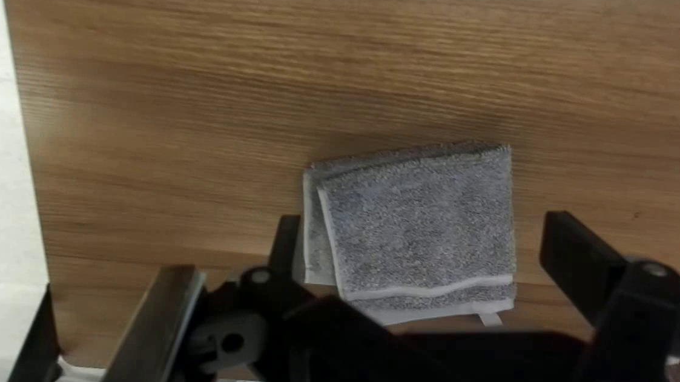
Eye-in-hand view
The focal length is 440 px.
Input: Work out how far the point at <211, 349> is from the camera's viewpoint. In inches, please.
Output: 4.4 inches
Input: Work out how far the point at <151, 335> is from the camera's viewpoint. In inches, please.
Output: 3.7 inches
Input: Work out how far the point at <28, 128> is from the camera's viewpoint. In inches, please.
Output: 16.3 inches
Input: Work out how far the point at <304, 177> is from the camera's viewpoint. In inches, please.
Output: 16.0 inches
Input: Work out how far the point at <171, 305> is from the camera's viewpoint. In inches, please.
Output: 4.0 inches
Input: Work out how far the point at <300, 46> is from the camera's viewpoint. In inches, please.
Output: 14.7 inches
